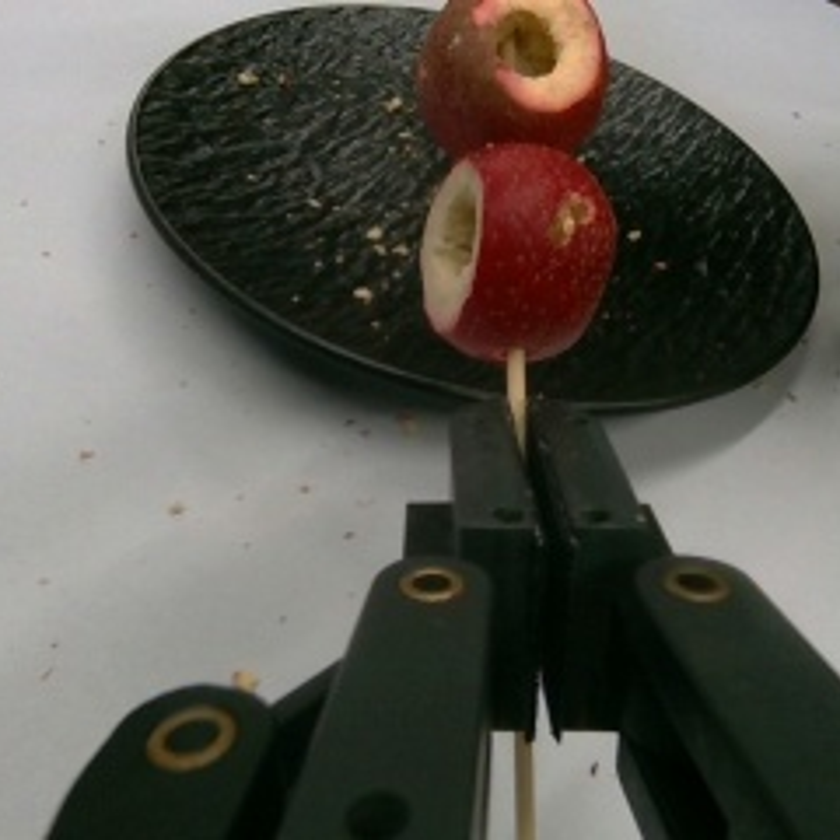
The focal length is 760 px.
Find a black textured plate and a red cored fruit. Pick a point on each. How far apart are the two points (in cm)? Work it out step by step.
Black textured plate: pixel (288, 166), depth: about 22.8 cm
Red cored fruit: pixel (519, 218), depth: about 8.9 cm
Offset in the image plane: about 7.6 cm
Depth offset = 22.8 - 8.9 = 13.9 cm
Total distance = sqrt(offset in the image plane^2 + depth offset^2) = sqrt(7.6^2 + 13.9^2) = 15.8 cm
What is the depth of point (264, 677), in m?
0.139
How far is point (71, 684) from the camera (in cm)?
13.2
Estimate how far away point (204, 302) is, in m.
0.199
